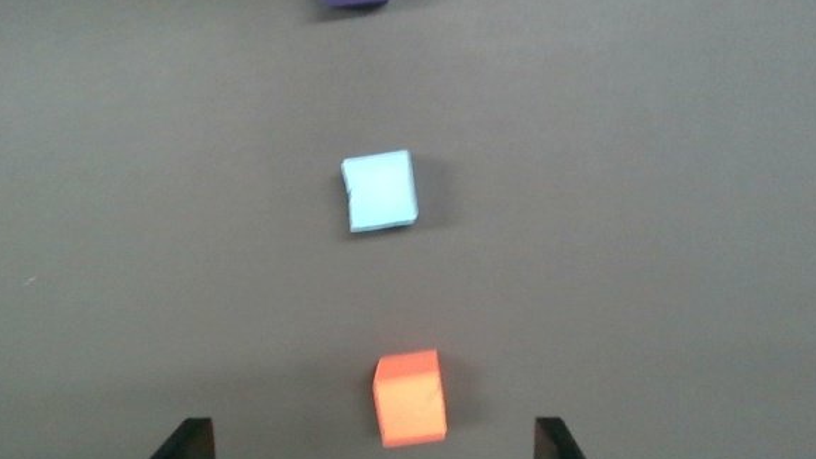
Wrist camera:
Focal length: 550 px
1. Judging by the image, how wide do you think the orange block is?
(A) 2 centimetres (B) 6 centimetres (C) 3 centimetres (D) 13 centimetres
B
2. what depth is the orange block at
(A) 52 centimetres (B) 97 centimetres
A
